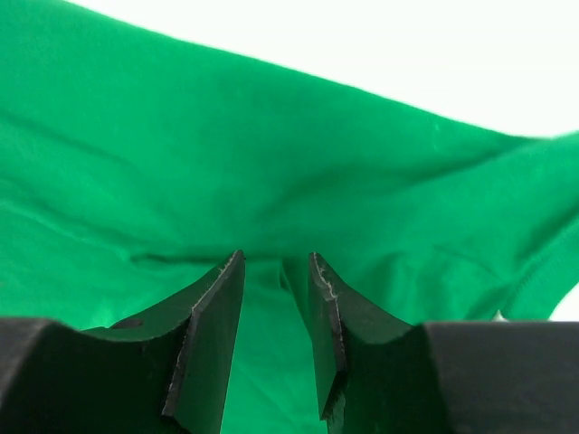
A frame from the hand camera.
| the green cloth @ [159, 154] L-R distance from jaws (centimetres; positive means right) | -6 |
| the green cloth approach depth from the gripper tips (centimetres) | 6 |
